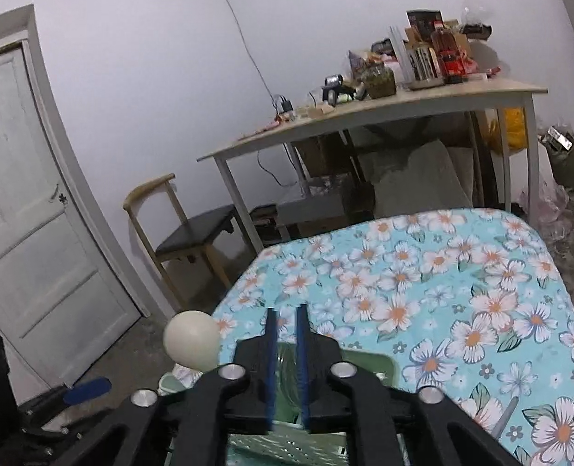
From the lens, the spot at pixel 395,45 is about 98.7 cm away.
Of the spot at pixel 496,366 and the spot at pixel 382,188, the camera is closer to the spot at pixel 496,366.
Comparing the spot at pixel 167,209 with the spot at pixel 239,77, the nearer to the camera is the spot at pixel 167,209.
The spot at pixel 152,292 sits 142.8 cm from the camera.
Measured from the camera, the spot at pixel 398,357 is 29.8 cm away.
